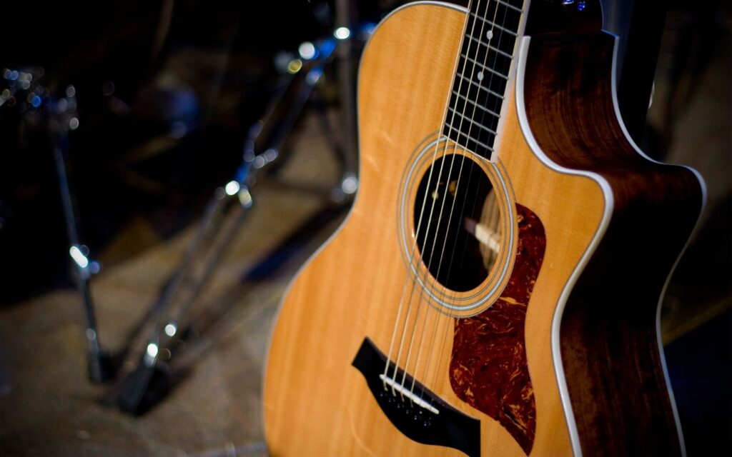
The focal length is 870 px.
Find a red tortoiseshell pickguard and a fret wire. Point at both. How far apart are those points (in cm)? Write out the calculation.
Red tortoiseshell pickguard: at (502, 344), depth ≈ 73.5 cm
Fret wire: at (470, 121), depth ≈ 74.5 cm
Offset across the image ≈ 19.3 cm
Depth offset = 74.5 − 73.5 = 1.0 cm
Distance = √(offset across the image² + depth offset²) = √(19.3² + 1.0²) = 19.3 cm
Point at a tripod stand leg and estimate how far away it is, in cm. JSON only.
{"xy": [81, 269], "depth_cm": 122.4}
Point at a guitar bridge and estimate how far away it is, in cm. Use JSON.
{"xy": [416, 405], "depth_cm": 82.2}
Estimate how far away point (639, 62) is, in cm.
80.7
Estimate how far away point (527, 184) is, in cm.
70.0
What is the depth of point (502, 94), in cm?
72.2
